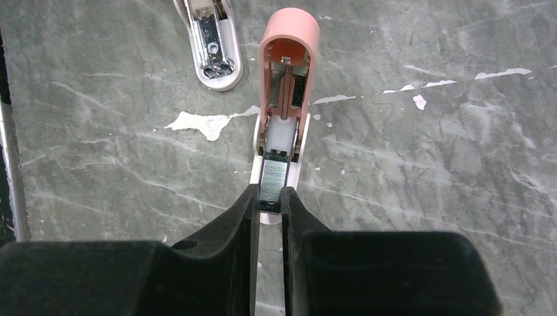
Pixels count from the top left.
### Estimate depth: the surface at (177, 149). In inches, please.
Roughly 6.9 in.

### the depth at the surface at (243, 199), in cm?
Roughly 11.7 cm.

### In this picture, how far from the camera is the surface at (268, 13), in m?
Roughly 0.171 m.

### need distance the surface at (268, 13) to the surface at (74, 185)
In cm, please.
Roughly 16.4 cm.

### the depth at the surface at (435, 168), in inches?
Roughly 6.5 in.

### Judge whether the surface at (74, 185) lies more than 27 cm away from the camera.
Nope.

